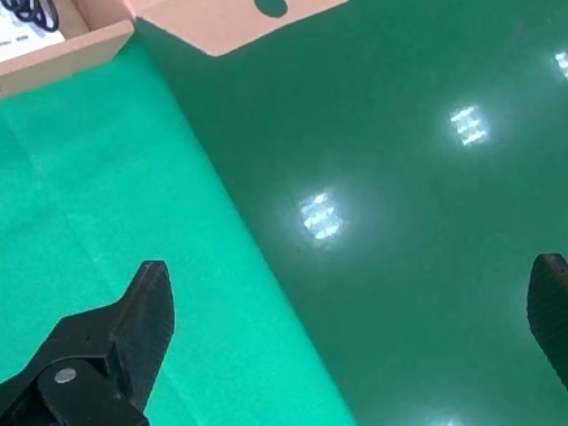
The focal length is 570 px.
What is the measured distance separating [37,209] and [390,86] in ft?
0.967

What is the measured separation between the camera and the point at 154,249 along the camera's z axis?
373 mm

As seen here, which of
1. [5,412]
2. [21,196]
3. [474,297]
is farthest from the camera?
[474,297]

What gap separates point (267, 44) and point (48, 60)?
0.156 metres

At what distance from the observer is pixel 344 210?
442 millimetres

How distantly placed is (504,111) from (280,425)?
14.45 inches

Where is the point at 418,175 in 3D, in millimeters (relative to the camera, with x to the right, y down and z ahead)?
(116, -32, 483)

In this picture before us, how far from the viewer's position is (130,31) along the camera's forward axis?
1.209ft

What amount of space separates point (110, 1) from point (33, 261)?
16.5 cm

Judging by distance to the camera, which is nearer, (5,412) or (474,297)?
(5,412)

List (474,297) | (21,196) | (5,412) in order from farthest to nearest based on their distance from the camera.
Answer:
(474,297), (21,196), (5,412)

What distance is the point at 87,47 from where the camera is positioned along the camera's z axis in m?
0.350

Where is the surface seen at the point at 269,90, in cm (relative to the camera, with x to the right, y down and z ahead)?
(-1.0, -8.9, 42.3)

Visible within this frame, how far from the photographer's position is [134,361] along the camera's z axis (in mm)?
120

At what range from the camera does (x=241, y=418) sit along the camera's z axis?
1.243 feet

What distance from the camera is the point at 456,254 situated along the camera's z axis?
490mm

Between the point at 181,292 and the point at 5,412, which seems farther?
the point at 181,292

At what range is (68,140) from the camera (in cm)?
36.1

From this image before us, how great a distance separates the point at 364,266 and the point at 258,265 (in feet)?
0.286

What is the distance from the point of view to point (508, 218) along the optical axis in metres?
0.526

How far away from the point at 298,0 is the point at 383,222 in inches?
7.27

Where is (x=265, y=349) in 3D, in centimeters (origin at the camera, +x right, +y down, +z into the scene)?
(-1.3, 9.7, 39.7)

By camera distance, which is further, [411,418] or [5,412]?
[411,418]
